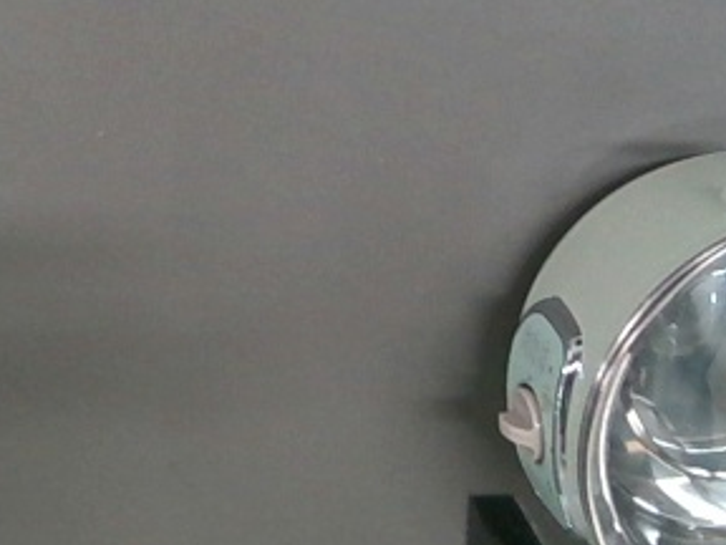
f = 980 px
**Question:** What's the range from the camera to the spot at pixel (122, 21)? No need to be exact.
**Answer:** 53 centimetres.

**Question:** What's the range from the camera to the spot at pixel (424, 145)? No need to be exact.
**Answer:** 58 centimetres.

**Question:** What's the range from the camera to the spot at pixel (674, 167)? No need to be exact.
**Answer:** 57 centimetres.

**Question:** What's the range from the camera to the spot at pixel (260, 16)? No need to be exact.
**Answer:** 54 centimetres.

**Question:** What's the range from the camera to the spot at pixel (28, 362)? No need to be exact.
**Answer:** 59 centimetres.

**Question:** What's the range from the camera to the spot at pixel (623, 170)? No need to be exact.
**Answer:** 60 centimetres.

